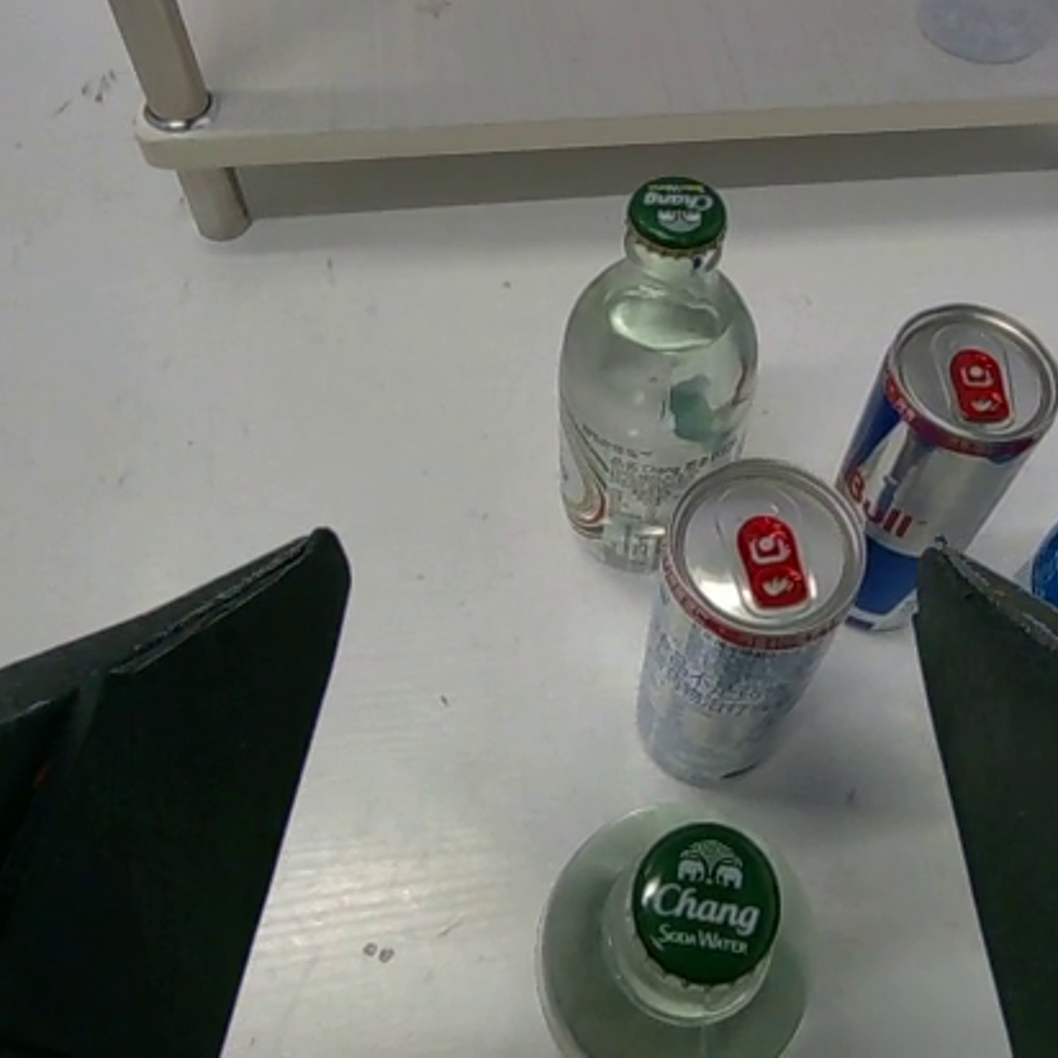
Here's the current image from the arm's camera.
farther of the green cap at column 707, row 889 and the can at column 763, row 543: The can
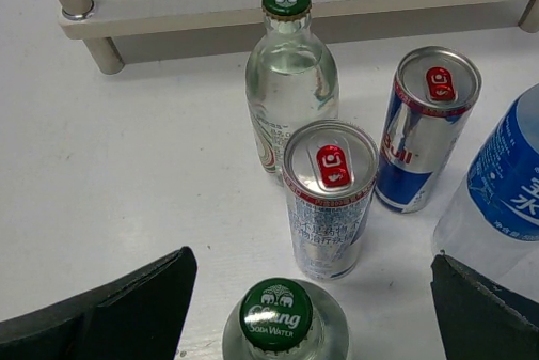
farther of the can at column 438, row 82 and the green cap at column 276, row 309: The can
